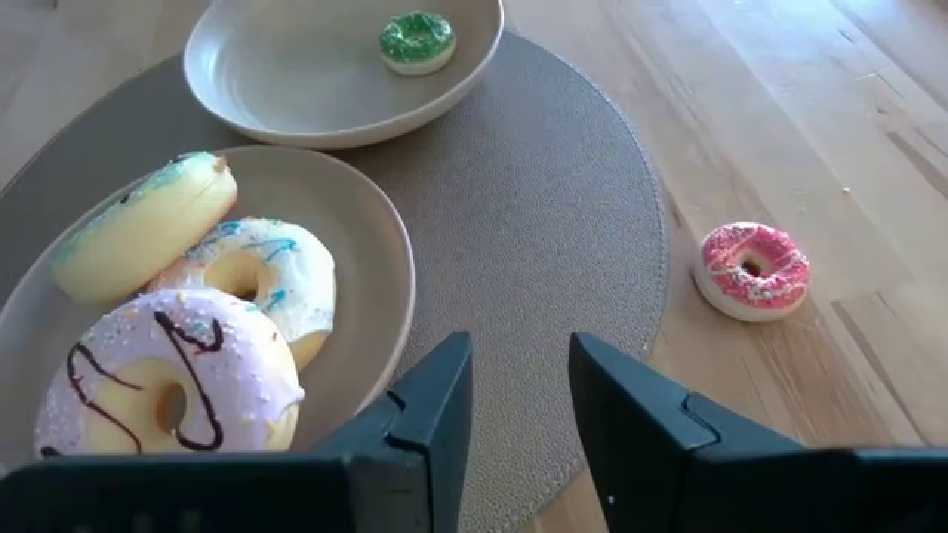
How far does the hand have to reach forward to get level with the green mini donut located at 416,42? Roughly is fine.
23 cm forward.

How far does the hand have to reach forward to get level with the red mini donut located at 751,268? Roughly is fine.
11 cm forward.

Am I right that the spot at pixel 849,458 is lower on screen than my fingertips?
Yes.

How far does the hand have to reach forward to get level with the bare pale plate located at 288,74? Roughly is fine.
24 cm forward.

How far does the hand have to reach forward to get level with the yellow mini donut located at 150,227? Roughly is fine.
8 cm forward.

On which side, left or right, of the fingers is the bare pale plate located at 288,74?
Easy: left.

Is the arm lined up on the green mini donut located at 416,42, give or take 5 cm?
no

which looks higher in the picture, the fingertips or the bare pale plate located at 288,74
The bare pale plate located at 288,74 is higher in the picture.

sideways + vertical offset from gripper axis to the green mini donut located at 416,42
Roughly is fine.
The gripper should go 5 cm left and 8 cm up.

